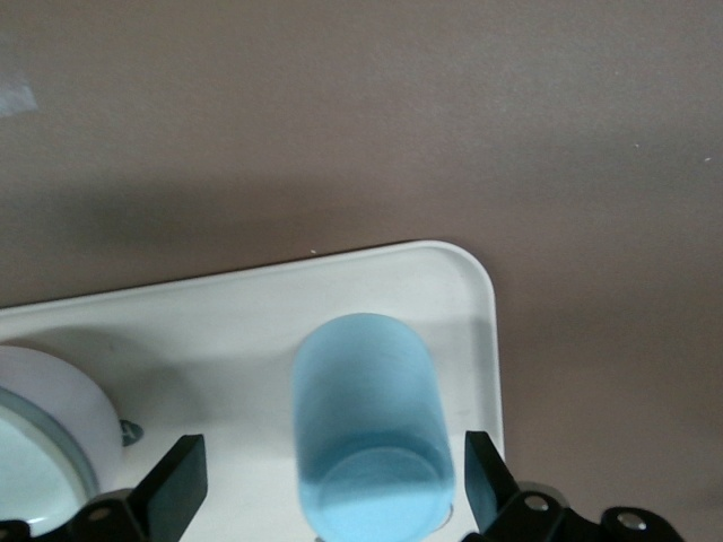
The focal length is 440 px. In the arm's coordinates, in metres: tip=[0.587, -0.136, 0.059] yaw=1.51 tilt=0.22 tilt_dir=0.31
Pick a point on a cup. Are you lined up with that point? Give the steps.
Cup: at (371, 434)
Spot straight below the gripper: (337, 441)
Error right in the image ≈ 0.011 m
Error up in the image ≈ 0.015 m
Image right, in the arm's axes = (cos(yaw), sin(yaw)) = (cos(1.51), sin(1.51)) = (0.061, 0.998)
Image up, in the arm's axes = (-sin(yaw), cos(yaw)) = (-0.998, 0.061)
Move = error right × image right + error up × image up = 0.011 × (0.061, 0.998) + 0.015 × (-0.998, 0.061) = (-0.014, 0.012) m
Target = tip + move = (0.587, -0.136) + (-0.014, 0.012) = (0.573, -0.124) m
Length of the move = √((-0.014)² + 0.012²) = 0.018 m
Lined up (within 0.02 m)? 0.018 < 0.02, so yes
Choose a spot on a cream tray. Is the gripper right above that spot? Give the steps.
Cream tray: at (225, 328)
Spot straight below the gripper: (337, 441)
Error right in the image ≈ -0.053 m
Error up in the image ≈ 0.021 m
Image right, in the arm's axes = (cos(yaw), sin(yaw)) = (cos(1.51), sin(1.51)) = (0.061, 0.998)
Image up, in the arm's axes = (-sin(yaw), cos(yaw)) = (-0.998, 0.061)
Move = error right × image right + error up × image up = -0.053 × (0.061, 0.998) + 0.021 × (-0.998, 0.061) = (-0.024, -0.052) m
Target = tip + move = (0.587, -0.136) + (-0.024, -0.052) = (0.563, -0.188) m
Length of the move = √((-0.024)² + (-0.052)²) = 0.057 m
Lined up (within 0.02 m)? 0.057 ≥ 0.02, so no
